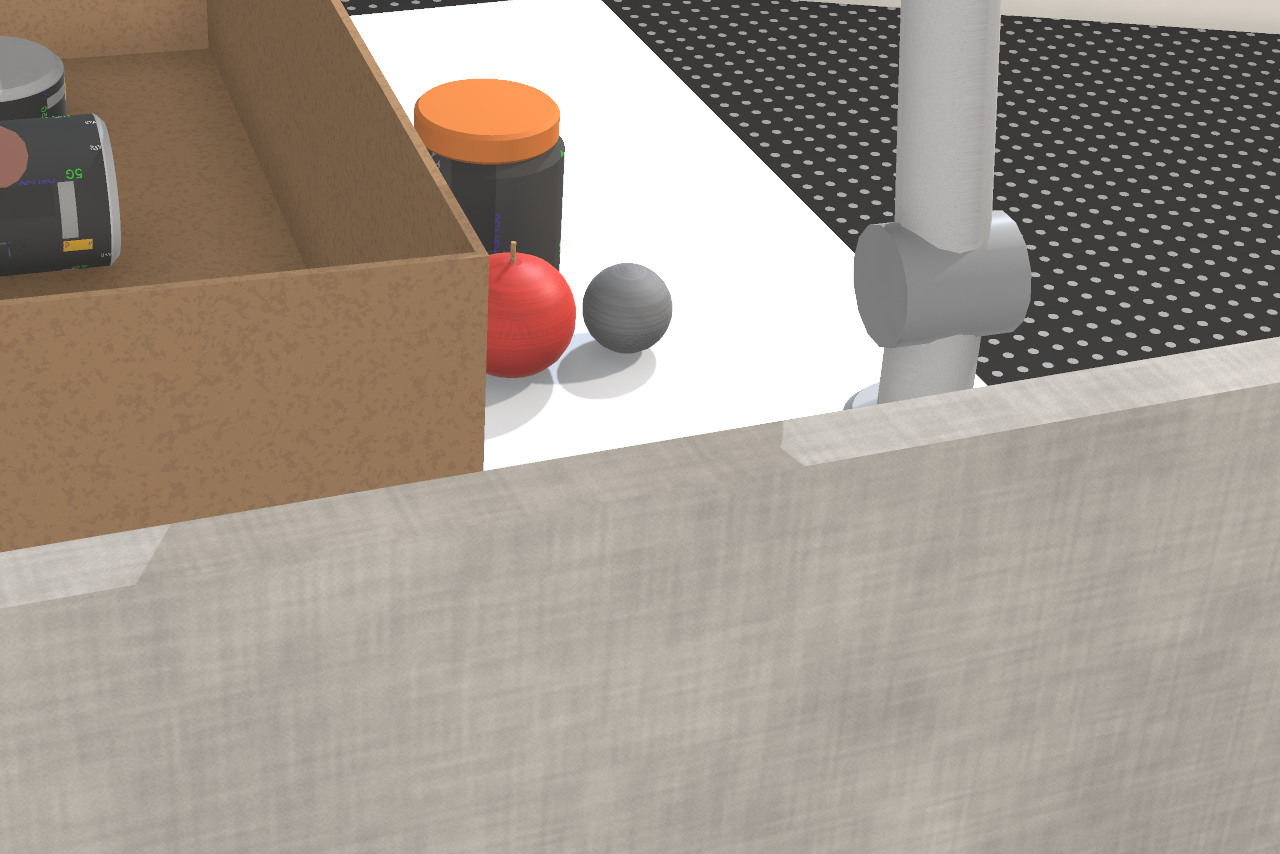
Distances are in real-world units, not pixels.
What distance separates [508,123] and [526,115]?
13 millimetres

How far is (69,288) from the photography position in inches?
45.10

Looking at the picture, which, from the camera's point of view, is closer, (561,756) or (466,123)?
(561,756)

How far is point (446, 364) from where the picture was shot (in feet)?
2.818

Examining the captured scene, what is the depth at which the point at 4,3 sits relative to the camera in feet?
4.428

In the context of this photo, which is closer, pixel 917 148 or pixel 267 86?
pixel 917 148

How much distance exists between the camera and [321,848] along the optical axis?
551 millimetres

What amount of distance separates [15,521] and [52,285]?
0.334 metres

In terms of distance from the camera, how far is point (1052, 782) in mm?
640

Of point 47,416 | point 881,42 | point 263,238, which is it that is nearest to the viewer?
point 47,416

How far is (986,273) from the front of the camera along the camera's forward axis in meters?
0.972

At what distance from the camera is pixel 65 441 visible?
0.825 m

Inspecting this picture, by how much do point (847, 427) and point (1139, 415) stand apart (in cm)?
7.5

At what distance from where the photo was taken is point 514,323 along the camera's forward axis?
1068mm

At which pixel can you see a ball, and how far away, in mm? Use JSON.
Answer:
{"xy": [627, 308], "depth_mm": 1101}

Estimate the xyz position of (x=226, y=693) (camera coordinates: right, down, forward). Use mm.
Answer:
(-90, 58, 517)

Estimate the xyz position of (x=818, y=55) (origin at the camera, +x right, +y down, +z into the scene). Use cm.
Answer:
(28.6, -59.5, 379.4)

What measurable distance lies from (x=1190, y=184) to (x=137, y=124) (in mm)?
2416
